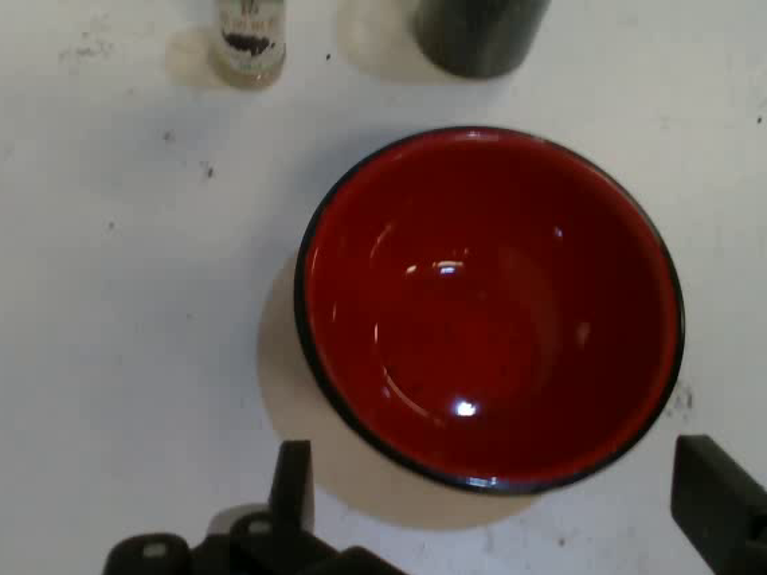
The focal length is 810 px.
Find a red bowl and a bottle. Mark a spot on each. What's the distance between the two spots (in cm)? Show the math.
Red bowl: at (490, 302), depth: about 38.6 cm
Bottle: at (251, 26), depth: about 38.3 cm
Gap in the image plane: about 17.2 cm
Depth gap = 38.6 - 38.3 = 0.3 cm
Distance = sqrt(gap in the image plane^2 + depth gap^2) = sqrt(17.2^2 + 0.3^2) = 17.2 cm
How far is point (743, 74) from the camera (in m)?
0.45
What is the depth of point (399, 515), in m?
0.35
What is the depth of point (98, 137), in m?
0.41
